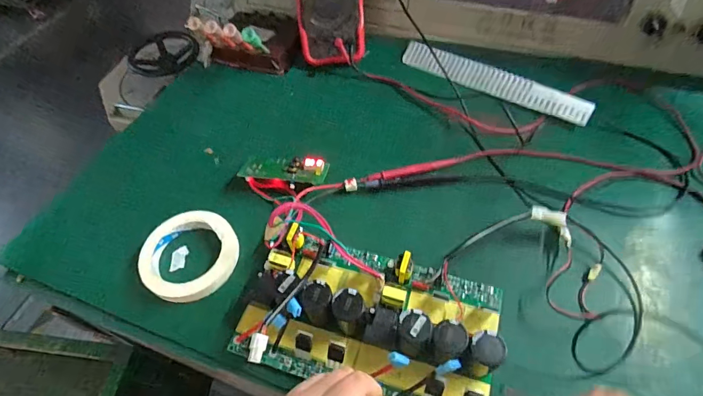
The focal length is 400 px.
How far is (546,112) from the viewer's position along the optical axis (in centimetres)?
53.5

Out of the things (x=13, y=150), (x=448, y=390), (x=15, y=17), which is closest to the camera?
(x=448, y=390)

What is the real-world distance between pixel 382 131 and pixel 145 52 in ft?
2.182

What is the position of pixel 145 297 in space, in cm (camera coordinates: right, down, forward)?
(-23.6, 11.3, 45.4)

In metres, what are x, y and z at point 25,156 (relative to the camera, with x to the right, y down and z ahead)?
(-1.603, -0.206, 1.948)

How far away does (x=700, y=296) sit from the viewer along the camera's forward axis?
1.776ft

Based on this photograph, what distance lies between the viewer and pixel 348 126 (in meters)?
0.591

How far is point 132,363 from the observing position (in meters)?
0.590

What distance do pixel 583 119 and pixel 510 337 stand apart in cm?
30.6

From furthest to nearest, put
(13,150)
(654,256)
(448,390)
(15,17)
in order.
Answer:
(15,17)
(13,150)
(654,256)
(448,390)

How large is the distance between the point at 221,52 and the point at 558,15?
49.9cm

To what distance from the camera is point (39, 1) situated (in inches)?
83.18

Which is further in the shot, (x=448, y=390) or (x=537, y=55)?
(x=537, y=55)

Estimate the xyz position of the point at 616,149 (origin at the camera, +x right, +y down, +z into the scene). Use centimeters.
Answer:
(34.2, -6.2, 51.1)

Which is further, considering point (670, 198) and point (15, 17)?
point (15, 17)

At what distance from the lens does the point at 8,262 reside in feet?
1.467

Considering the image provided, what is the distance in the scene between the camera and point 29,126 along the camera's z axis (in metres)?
2.056

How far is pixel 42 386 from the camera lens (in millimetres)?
493

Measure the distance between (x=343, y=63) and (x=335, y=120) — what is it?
0.090 m

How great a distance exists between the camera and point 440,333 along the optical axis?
0.334 meters

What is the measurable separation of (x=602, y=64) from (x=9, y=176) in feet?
7.634

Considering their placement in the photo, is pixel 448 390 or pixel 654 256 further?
pixel 654 256

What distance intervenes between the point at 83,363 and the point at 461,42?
69.5 cm
